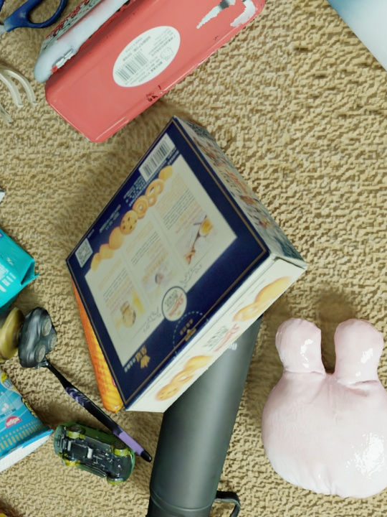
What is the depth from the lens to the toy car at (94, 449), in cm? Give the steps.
Edge pixels: (53, 435), (133, 468)
Actual span parallel to the image plane: about 8.9 cm
Span in pixels = sqrt((133 - 53)^2 + (468 - 435)^2) = 87 px
Focal length: about 660 px
Distance = focal length * actual span / span in pixels = 660 * 8.9 / 87 = 67.5 cm
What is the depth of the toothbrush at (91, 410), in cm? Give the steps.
Edge pixels: (44, 363), (150, 461)
Actual span parallel to the image plane: about 14.6 cm
Span in pixels = sqrt((150 - 44)^2 + (461 - 363)^2) = 144 px
Distance = focal length * actual span / span in pixels = 660 * 14.6 / 144 = 66.9 cm
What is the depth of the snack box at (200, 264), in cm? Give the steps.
Edge pixels: (269, 213), (97, 387)
Actual span parallel to the image plane: about 20.5 cm
Span in pixels = sqrt((269 - 97)^2 + (387 - 213)^2) = 245 px
Distance = focal length * actual span / span in pixels = 660 * 20.5 / 245 = 55.2 cm
